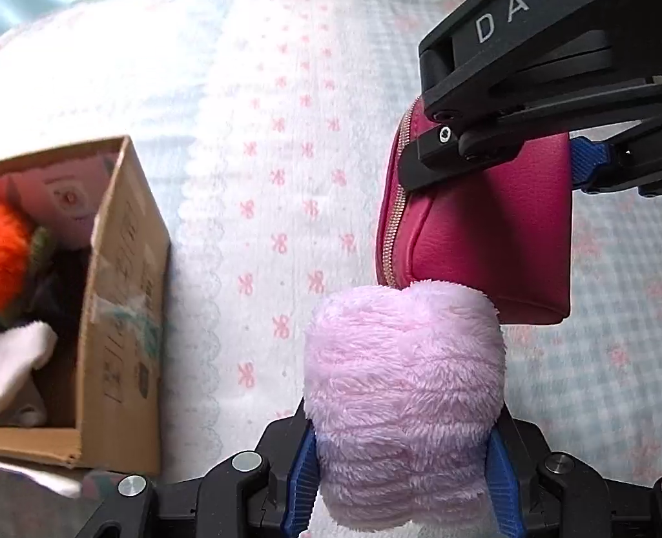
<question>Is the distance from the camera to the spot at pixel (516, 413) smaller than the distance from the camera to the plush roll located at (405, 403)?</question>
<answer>no</answer>
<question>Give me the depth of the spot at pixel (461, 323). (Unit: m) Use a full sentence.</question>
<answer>The spot at pixel (461, 323) appears at a camera distance of 0.090 m.</answer>
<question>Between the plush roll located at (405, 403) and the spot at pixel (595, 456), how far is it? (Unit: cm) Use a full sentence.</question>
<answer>The Euclidean distance from the spot at pixel (595, 456) to the plush roll located at (405, 403) measures 20.6 cm.</answer>
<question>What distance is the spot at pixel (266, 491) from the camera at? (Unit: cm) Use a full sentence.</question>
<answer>Measured from the camera, the spot at pixel (266, 491) is 7.4 cm away.</answer>
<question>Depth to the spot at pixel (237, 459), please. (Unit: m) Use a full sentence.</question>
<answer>Seen from the camera, the spot at pixel (237, 459) lies at a depth of 0.079 m.</answer>
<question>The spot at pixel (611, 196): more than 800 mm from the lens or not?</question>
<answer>no</answer>
